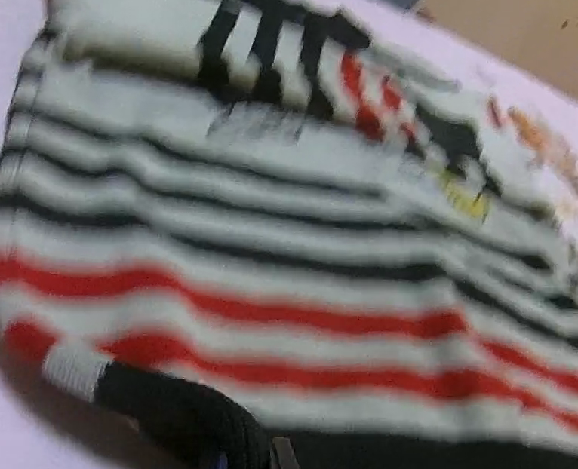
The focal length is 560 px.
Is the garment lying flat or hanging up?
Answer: Flat
Okay, the surface at (49,167) versus the surface at (54,390): which one's closer to the camera? Reply in plain English.
Answer: The surface at (54,390) is nearer.
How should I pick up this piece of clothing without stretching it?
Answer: Gather it gently with support underneath rather than tugging on one edge.
the depth at the surface at (256,111)? Reply in plain English.
Answer: 35 cm from the camera.
Please tell me whether the surface at (554,225) or the small striped sweater located at (286,246) is farther from the camera. Reply in plain English.
Answer: The surface at (554,225) is the more distant one.
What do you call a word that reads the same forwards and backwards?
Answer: A palindrome
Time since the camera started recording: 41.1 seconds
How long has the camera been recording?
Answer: 41.1 seconds
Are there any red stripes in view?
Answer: Yes, there are.
